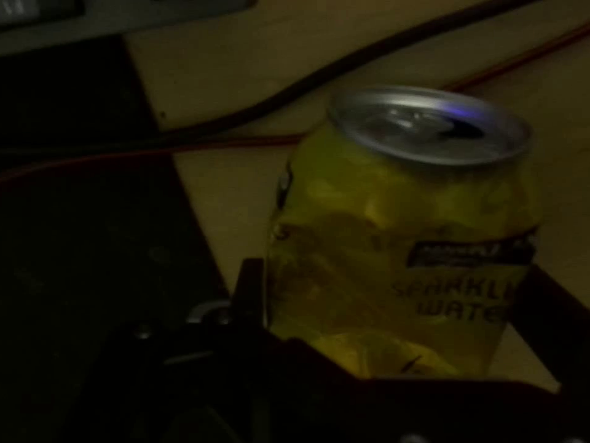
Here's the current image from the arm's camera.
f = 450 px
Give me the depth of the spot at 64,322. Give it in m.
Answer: That's 0.216 m.
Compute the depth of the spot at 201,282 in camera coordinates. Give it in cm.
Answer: It's roughly 19.4 cm from the lens.
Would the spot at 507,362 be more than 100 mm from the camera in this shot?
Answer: yes
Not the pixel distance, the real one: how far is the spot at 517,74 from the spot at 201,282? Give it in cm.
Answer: ~14.2 cm
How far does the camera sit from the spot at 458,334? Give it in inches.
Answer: Depth: 5.1 in.
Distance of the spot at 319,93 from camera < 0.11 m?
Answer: no
